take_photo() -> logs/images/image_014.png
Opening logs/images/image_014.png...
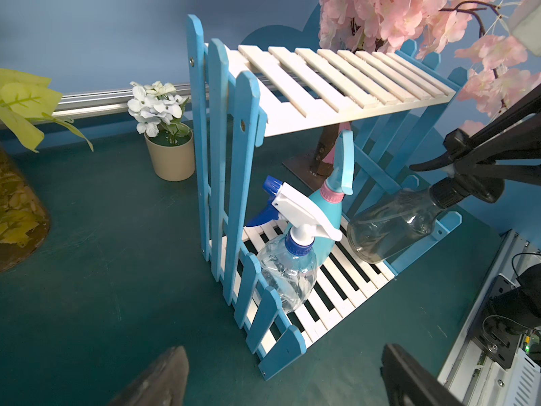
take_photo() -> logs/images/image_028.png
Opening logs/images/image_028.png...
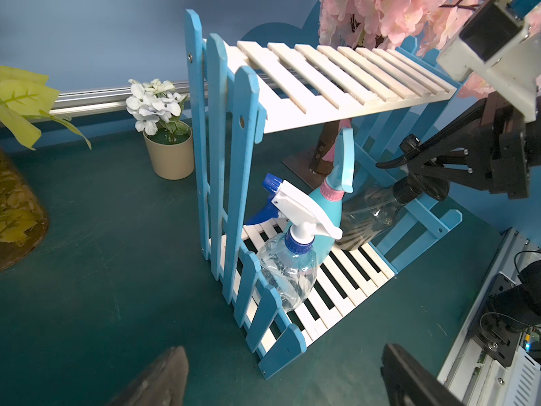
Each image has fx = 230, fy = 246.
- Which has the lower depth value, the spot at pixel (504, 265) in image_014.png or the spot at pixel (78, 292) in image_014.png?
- the spot at pixel (78, 292) in image_014.png
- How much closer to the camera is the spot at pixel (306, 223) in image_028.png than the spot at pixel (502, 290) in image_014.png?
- 7.6 inches
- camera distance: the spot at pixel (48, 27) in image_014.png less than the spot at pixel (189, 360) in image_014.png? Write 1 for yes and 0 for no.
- 0
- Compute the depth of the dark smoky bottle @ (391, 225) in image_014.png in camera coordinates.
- ~12.1 inches
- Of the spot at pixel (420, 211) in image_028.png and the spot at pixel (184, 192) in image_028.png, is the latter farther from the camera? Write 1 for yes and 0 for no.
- 1
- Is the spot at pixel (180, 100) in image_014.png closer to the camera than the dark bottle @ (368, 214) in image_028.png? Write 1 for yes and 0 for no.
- 0
